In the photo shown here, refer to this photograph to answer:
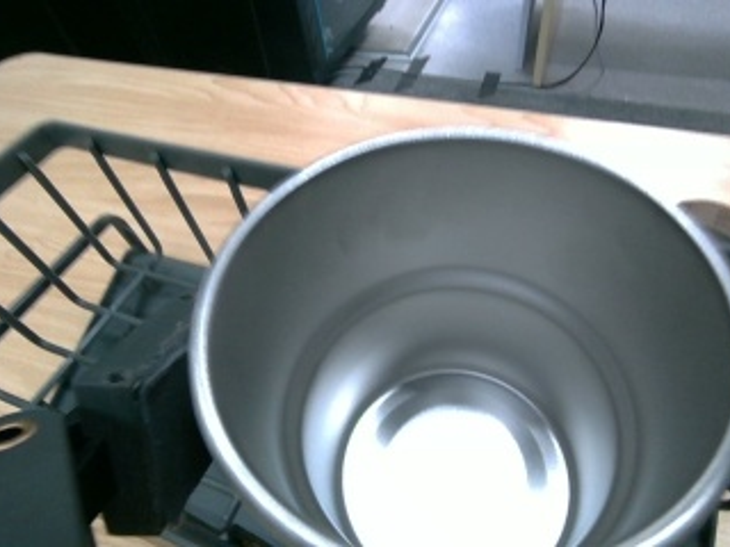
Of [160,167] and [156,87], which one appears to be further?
[156,87]

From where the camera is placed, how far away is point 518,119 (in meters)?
0.309

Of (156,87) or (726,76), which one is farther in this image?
(726,76)

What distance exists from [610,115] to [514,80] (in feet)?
1.055

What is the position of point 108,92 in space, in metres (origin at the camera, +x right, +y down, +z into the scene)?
(-0.196, -0.139, 0.395)

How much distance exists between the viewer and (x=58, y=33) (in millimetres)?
1137

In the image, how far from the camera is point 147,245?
0.281m

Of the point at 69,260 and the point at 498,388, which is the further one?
the point at 69,260

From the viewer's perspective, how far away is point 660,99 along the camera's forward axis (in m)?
1.386

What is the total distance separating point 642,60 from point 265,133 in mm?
1638

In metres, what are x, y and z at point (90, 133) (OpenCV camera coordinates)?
(-0.089, -0.046, 0.168)

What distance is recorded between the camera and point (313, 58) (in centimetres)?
145.4

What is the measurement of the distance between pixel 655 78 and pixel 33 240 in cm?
168.7

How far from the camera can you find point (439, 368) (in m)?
0.105

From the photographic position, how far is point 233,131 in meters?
0.341

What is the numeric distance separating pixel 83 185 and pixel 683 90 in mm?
1636

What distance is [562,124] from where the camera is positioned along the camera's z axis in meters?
0.299

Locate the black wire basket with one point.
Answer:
(58,229)
